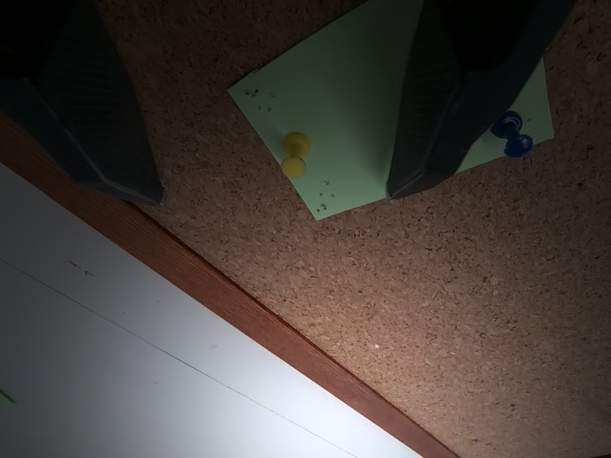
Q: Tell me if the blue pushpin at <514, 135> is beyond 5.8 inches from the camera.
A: no
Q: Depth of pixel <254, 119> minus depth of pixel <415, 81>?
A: 1.0 inches
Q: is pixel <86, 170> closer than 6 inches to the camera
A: yes
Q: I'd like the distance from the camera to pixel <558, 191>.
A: 4.4 inches
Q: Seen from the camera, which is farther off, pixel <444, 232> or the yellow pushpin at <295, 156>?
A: pixel <444, 232>
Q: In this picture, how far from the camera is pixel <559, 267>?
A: 5.2 inches
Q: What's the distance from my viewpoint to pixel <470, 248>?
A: 5.1 inches
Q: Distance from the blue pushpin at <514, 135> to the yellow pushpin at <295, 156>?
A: 2.2 inches
